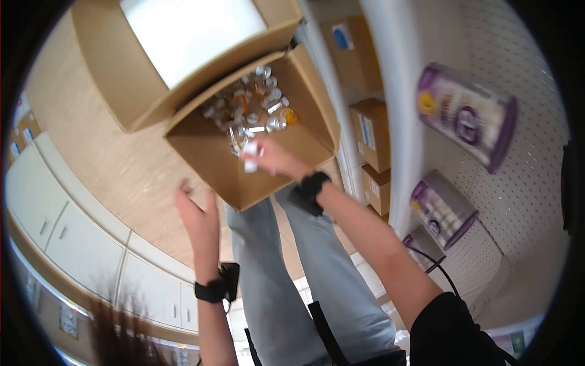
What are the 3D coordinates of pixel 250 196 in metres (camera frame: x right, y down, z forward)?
(-0.102, 0.024, 0.478)

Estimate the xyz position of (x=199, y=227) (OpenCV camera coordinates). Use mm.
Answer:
(-133, 58, 247)

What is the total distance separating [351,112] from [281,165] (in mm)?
410

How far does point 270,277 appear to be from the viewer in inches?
15.93

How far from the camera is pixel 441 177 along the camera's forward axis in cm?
33.2

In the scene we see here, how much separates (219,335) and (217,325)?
0.84 inches

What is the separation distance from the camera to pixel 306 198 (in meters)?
0.298

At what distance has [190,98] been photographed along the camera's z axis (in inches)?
12.91

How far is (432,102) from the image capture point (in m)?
0.199

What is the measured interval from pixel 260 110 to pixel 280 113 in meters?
0.092

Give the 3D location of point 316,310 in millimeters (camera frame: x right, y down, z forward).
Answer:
(51, 243, 309)

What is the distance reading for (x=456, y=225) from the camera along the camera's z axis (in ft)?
0.912

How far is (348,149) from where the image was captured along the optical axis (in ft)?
2.159

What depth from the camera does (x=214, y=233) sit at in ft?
0.835

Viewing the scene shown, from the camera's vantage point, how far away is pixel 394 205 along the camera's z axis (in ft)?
1.418
